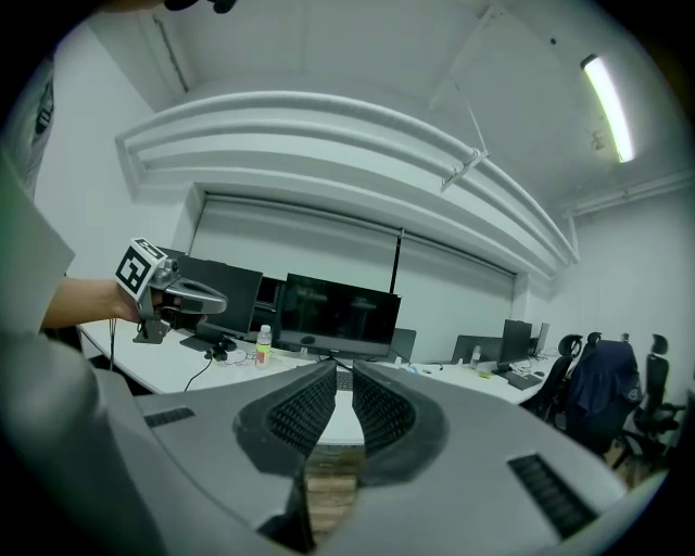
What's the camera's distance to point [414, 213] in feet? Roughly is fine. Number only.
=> 4
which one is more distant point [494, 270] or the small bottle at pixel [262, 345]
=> point [494, 270]
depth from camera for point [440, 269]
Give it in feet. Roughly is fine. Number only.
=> 5
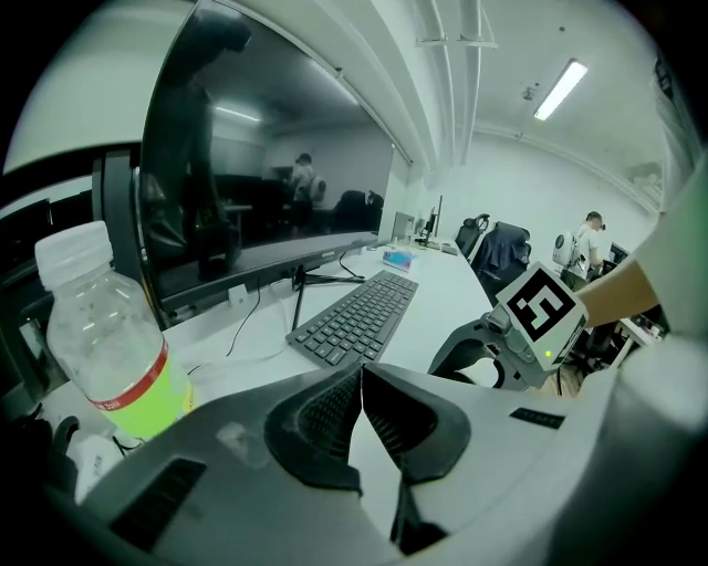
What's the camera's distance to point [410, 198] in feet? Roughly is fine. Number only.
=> 7
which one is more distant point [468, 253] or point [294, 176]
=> point [468, 253]
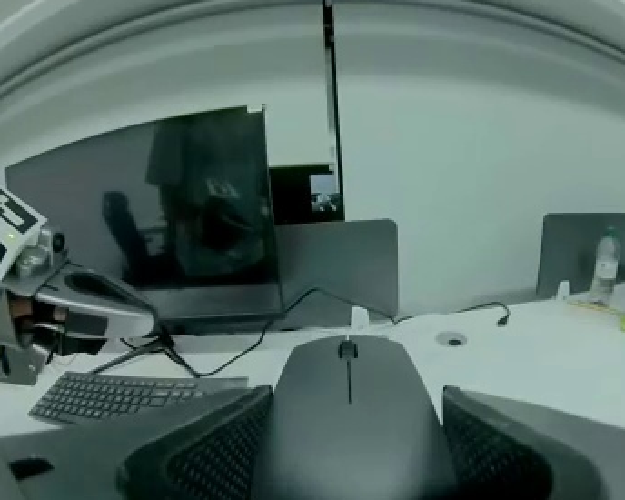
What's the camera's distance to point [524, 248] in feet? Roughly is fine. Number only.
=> 3
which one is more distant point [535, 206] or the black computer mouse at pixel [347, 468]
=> point [535, 206]
